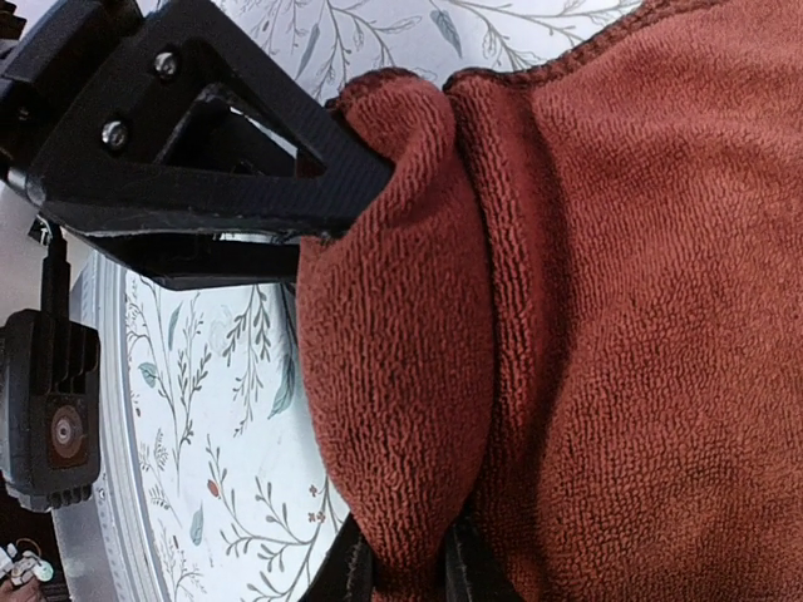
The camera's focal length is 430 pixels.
**Question:** Where along the depth axis is the towel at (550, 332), counting from the camera?
**Answer:** Approx. 3 inches

**Question:** Check: the towel lies to the left of the end effector?
**Answer:** Nope

